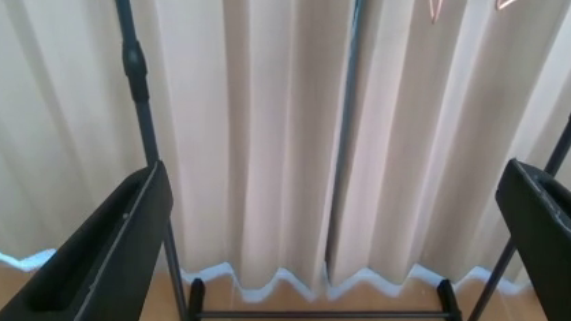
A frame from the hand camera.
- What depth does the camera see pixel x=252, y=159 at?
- Roughly 105.2 cm from the viewpoint.
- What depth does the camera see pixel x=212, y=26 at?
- Roughly 90.2 cm from the viewpoint.
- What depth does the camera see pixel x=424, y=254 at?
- Roughly 137.9 cm from the viewpoint.
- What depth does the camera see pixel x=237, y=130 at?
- Roughly 102.9 cm from the viewpoint.
